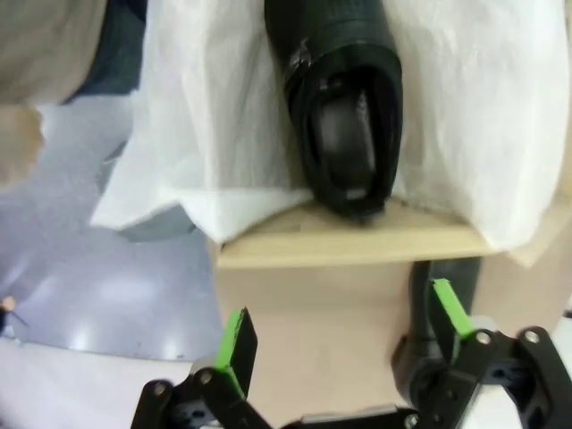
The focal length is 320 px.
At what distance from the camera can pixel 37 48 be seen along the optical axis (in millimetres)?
233

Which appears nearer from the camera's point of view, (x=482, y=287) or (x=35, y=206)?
(x=482, y=287)

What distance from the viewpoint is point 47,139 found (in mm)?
1109

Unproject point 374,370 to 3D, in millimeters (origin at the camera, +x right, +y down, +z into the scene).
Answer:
(129, 223, 435)

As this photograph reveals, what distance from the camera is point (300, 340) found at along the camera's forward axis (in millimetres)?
397

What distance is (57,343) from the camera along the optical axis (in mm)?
1656

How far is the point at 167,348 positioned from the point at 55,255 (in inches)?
31.11

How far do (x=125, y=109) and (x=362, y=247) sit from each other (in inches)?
46.66

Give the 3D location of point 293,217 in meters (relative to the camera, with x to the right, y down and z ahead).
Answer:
(0.005, -0.002, 0.248)

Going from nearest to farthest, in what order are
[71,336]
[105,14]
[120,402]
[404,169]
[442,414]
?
[442,414], [404,169], [105,14], [71,336], [120,402]

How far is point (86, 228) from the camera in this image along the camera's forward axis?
1.300 metres

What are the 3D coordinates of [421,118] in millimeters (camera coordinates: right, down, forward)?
(105, -80, 231)

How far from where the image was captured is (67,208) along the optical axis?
4.116 feet

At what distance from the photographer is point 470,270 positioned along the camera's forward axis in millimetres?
317

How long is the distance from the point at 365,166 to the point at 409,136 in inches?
2.57

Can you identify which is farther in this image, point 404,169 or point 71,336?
point 71,336

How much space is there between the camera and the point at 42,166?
1.159 meters

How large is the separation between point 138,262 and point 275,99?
1.376 m

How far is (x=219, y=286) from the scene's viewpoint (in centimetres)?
35.6

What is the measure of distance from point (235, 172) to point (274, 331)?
0.258 meters

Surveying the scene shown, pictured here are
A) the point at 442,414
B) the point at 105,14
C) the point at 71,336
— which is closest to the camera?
the point at 442,414

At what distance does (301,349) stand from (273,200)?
0.854 feet
